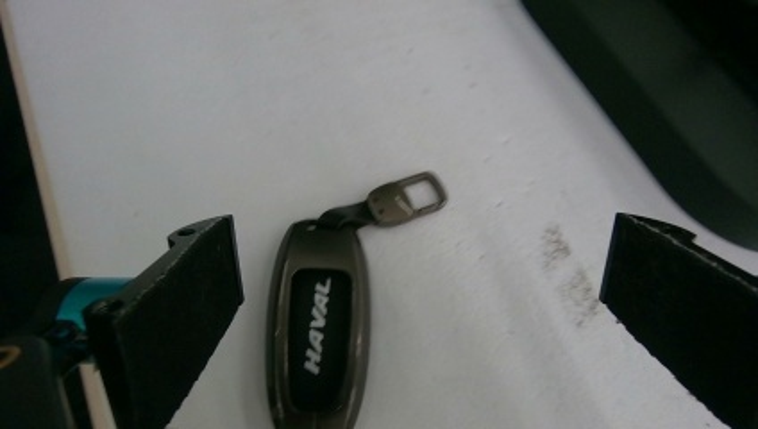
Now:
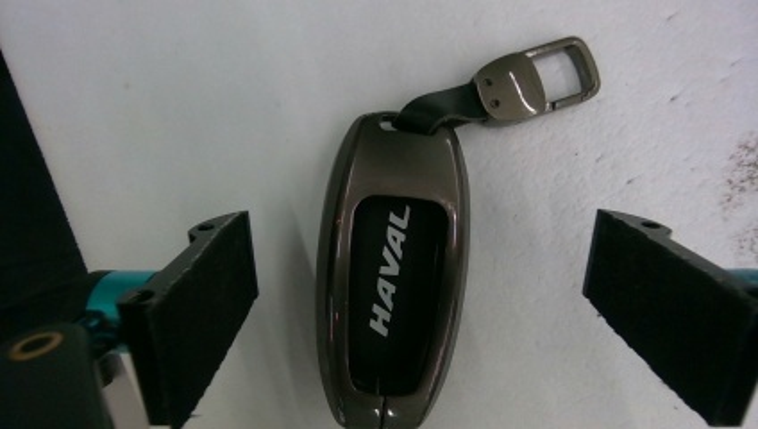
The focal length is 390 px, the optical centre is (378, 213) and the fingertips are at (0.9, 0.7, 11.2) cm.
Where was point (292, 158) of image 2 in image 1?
[247, 256]
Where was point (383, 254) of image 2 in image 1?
[312, 312]
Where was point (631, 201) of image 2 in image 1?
[485, 269]
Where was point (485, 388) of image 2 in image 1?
[398, 419]
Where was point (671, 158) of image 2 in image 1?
[505, 240]
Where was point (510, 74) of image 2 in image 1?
[390, 194]
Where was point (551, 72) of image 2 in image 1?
[417, 193]
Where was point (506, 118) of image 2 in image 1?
[390, 220]
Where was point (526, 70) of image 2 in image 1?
[400, 192]
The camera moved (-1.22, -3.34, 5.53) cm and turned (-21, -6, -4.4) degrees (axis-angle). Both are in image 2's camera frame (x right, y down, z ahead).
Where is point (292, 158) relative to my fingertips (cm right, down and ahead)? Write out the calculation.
Same point in image 1: (247, 256)
Lens distortion: small
Corrected for the turn = (247, 256) rotated by (21, 6, 4.4) degrees = (291, 103)
Disparity in y = 103 - 158 = -55 px
Pixels from centre = 103 - 213 = -110 px
Depth = (focal length * move down - pixels from centre * move ahead) / disparity = (390 * (-3.34) - (-110) * 5.53) / (-55) = (-1302.6 - (-608.3)) / (-55) = -694.3 / (-55) = 12.6 cm
Right of the camera = (x - centre x) * depth / focal length = (292 - 378) * 12.6 / 390 = -2.8 cm
Down from the camera = (y - centre y) * depth / focal length = (158 - 213) * 12.6 / 390 = -1.8 cm
Offset = (right, down, depth) - fingertips = (-2.8, -1.8, 12.6) - (0.9, 0.7, 11.2) = (-3.7, -2.5, 1.4) cm
Would closing now pinch that exact spot? no
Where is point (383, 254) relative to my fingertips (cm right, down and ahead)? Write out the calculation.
Same point in image 1: (312, 312)
Lens distortion: small
Corrected for the turn = (312, 312) rotated by (21, 6, 4.4) degrees = (353, 163)
Disparity in y = 163 - 254 = -91 px
Pixels from centre = 163 - 213 = -50 px
Depth = (focal length * move down - pixels from centre * move ahead) / disparity = (390 * (-3.34) - (-50) * 5.53) / (-91) = (-1302.6 - (-276.5)) / (-91) = -1026.1 / (-91) = 11.3 cm
Right of the camera = (x - centre x) * depth / focal length = (383 - 378) * 11.3 / 390 = 0.1 cm
Down from the camera = (y - centre y) * depth / focal length = (254 - 213) * 11.3 / 390 = 1.2 cm
Offset = (right, down, depth) - fingertips = (0.1, 1.2, 11.3) - (0.9, 0.7, 11.2) = (-0.8, 0.5, 0.1) cm
Would closing now pinch that exact spot? yes
